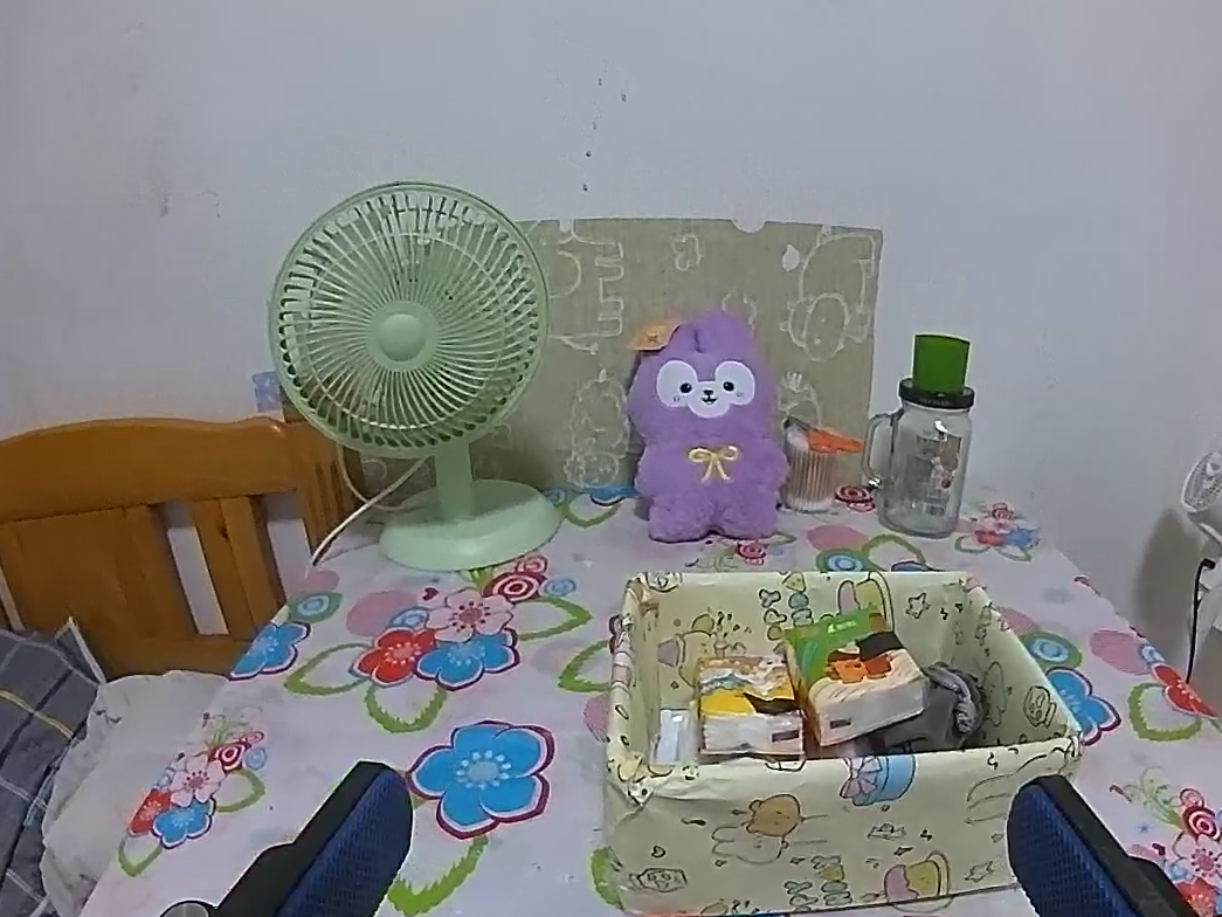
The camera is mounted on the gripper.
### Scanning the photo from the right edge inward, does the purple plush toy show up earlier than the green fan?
Yes.

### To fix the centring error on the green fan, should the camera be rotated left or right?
Left.

